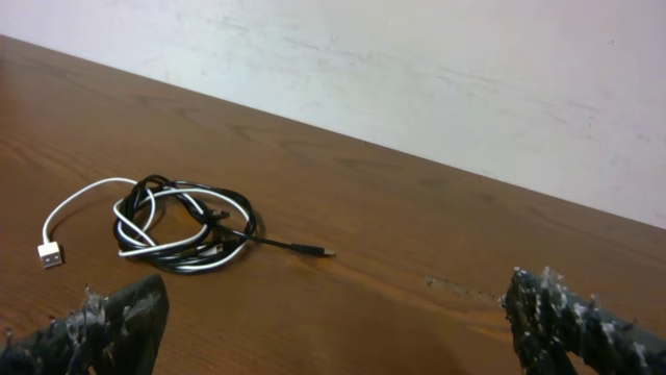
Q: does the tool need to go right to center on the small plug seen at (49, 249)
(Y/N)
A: N.
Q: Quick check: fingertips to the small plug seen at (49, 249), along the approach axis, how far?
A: About 16.6 centimetres.
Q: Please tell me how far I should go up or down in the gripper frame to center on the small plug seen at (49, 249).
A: Down: 9.8 centimetres.
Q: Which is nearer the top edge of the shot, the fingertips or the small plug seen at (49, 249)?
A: The small plug seen at (49, 249).
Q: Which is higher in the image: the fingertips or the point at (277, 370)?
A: The fingertips.
